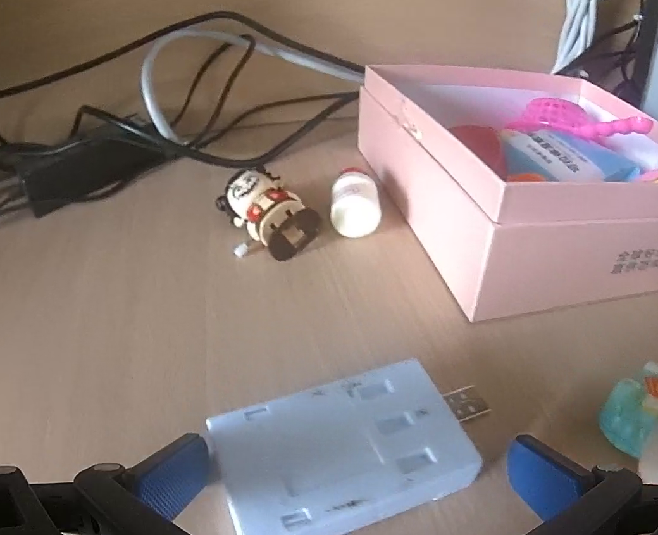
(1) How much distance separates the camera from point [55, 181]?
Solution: 29.4 centimeters
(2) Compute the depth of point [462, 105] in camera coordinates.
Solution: 33.9 centimeters
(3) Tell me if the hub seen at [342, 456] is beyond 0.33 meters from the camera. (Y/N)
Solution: N
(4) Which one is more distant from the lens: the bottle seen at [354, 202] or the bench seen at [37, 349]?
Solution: the bottle
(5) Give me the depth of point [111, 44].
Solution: 32.5 centimeters
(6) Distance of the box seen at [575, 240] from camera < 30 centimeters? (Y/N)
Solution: Y
